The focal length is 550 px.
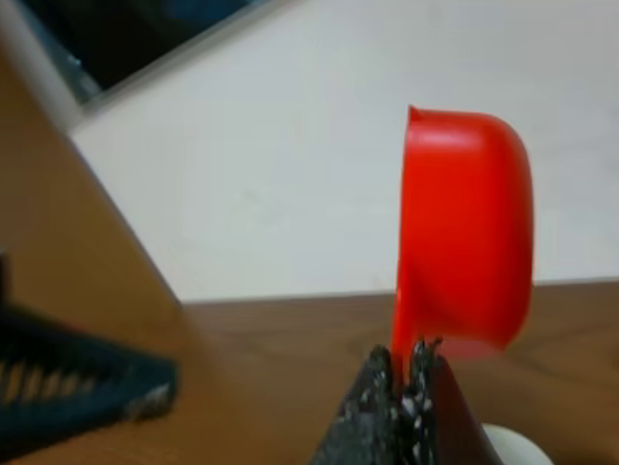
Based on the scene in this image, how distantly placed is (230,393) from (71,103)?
21.91 inches

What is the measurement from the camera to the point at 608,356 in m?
0.415

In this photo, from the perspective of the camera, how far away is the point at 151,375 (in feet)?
0.608

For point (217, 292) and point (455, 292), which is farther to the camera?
point (217, 292)

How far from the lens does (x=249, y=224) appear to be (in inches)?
31.73

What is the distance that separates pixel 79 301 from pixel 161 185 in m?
0.242

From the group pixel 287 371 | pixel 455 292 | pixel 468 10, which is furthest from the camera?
pixel 287 371

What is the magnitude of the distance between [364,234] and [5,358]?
51.7 centimetres

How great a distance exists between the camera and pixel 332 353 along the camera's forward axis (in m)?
0.641

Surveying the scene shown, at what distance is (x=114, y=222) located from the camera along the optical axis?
100.1 cm

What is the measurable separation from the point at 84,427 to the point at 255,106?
54.6cm

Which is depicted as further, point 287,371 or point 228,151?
point 228,151

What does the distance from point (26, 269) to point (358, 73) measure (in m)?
0.628

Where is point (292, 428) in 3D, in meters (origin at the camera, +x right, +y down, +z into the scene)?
(-0.014, 0.194, 0.555)

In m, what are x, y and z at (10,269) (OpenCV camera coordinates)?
(-0.439, 0.053, 0.886)

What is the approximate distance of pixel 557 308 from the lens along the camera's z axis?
0.499 meters

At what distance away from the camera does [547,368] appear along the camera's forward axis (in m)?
0.439

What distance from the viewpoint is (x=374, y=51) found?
52.9 cm

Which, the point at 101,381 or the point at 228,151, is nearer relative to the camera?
the point at 101,381

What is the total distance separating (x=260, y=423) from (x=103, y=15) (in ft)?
2.098

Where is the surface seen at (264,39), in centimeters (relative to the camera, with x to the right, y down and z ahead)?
(-4.8, -21.4, 60.8)

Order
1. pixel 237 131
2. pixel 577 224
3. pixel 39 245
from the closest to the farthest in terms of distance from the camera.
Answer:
pixel 577 224
pixel 237 131
pixel 39 245

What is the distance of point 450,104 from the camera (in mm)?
508
